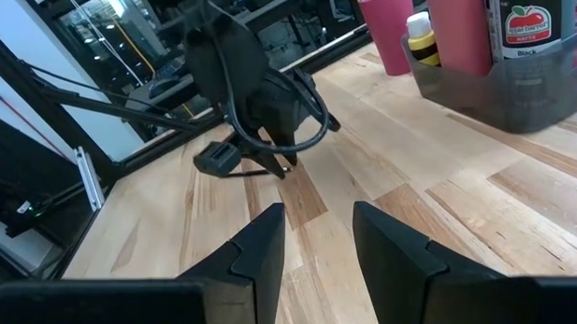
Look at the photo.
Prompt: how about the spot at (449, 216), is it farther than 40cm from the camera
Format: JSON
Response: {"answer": false}

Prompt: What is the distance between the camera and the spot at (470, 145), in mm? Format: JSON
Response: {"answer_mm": 305}

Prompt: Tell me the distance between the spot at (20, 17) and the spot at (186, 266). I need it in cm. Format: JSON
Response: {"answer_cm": 402.6}

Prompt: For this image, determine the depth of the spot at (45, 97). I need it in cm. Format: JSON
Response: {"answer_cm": 63.0}

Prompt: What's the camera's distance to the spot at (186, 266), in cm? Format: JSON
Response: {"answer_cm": 35.6}

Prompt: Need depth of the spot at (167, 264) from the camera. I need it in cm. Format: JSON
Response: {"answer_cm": 37.6}

